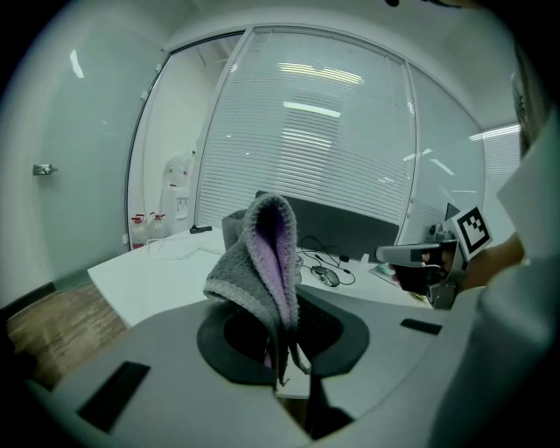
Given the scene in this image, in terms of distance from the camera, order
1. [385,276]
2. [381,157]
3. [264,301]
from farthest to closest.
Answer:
[381,157] → [385,276] → [264,301]

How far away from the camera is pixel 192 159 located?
1.776 metres

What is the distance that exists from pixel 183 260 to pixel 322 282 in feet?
1.551

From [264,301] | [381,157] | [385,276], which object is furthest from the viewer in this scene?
[381,157]

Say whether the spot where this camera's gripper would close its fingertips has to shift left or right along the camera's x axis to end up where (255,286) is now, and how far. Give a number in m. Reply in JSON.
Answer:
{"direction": "left", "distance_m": 0.021}

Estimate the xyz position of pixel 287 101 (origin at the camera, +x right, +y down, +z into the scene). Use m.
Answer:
(0.043, -0.673, 0.575)

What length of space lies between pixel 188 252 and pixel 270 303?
48.5cm

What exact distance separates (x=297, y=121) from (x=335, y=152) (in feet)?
0.865

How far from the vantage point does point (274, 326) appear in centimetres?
6.3

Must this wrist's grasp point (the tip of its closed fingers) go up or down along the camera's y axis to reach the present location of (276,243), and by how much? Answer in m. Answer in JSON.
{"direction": "up", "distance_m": 0.041}

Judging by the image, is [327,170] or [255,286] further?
[327,170]

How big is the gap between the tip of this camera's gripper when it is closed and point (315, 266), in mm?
413

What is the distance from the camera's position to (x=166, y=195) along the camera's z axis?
1.533 meters

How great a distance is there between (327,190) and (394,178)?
41.3 cm

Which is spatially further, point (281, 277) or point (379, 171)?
point (379, 171)

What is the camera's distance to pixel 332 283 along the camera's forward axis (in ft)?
1.321

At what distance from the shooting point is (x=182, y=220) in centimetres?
181.6

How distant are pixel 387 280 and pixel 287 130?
2.902 feet

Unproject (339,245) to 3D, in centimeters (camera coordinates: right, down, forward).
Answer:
(31.2, 11.7, 64.4)

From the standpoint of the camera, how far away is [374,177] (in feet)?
1.992

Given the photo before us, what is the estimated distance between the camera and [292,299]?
7.2cm

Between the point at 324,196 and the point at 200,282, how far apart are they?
0.638m

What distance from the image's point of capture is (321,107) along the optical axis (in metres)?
0.564

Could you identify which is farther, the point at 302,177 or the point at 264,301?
the point at 302,177

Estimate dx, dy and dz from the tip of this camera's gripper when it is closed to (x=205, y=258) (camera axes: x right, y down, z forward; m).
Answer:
(-0.266, 0.071, 0.306)

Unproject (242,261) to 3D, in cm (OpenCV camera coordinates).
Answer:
(-2.0, 2.1, 6.9)

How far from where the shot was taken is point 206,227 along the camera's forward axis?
646mm
